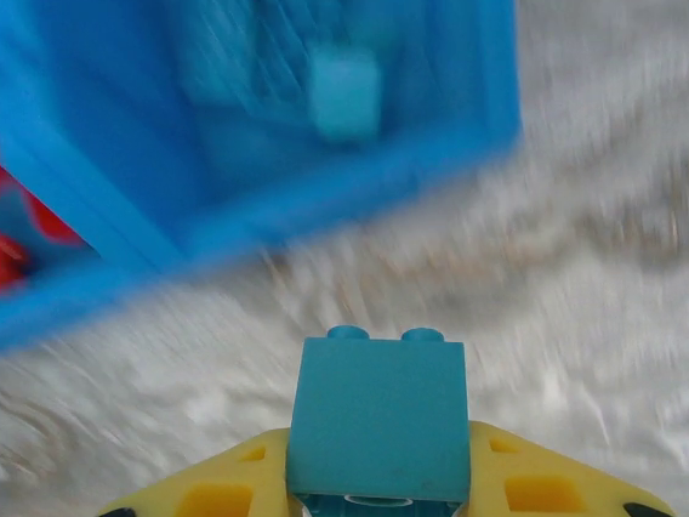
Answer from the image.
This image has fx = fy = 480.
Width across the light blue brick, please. Best guess: 3.1cm.
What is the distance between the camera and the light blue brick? It's roughly 8.3cm from the lens.
